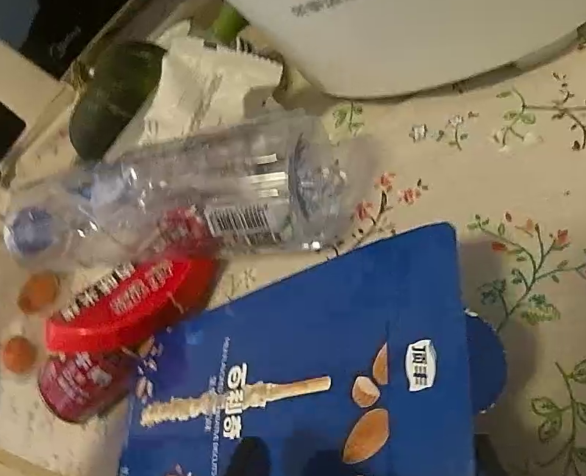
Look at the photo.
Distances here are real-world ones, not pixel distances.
Euclidean the point at (79,13)–the point at (406,181) ... 35 centimetres
measured depth of the point at (79,13) ... 35 centimetres
nearer item, the point at (6,189) vs the point at (135,23) ... The point at (135,23)
farther target (the point at (444,340), the point at (406,181)) ... The point at (406,181)
nearer of the point at (440,112) and the point at (280,377) ... The point at (280,377)
straight-line distance the point at (280,377) to the point at (6,189) ... 54 centimetres
distance between the point at (135,23) and the point at (440,112) ... 34 centimetres
